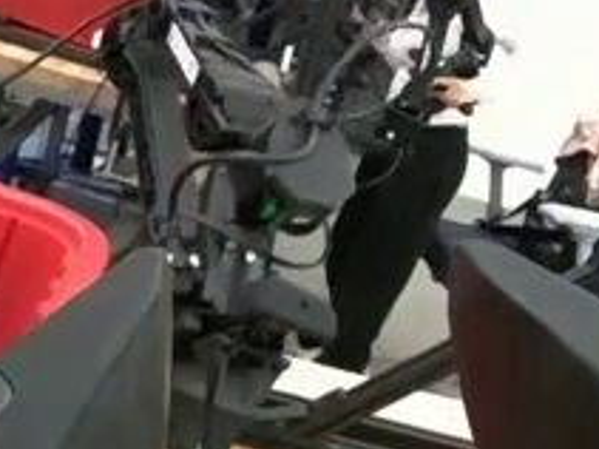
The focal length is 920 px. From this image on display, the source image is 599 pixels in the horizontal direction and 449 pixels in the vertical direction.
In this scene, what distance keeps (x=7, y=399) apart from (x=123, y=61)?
835 mm

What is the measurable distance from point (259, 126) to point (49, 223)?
0.580 feet

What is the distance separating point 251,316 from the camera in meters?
0.60

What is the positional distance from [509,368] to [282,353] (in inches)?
22.29

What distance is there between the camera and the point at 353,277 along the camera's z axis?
7.988ft

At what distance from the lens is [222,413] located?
60.9cm

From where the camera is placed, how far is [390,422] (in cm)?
87.7

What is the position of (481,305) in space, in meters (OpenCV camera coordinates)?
(0.018, 0.008, 0.097)

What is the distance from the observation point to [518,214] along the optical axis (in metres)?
2.80

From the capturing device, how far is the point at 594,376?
7.5cm

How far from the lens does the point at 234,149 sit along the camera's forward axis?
651 mm

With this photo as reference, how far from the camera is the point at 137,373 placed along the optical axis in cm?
8.4

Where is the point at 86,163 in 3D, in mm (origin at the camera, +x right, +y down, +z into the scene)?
(-703, -202, 2985)

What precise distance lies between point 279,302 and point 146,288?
1.659ft

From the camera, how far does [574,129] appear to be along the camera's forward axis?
294.1cm

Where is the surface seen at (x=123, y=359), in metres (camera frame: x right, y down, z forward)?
(-0.015, 0.011, 0.077)

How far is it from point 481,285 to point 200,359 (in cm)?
54.8
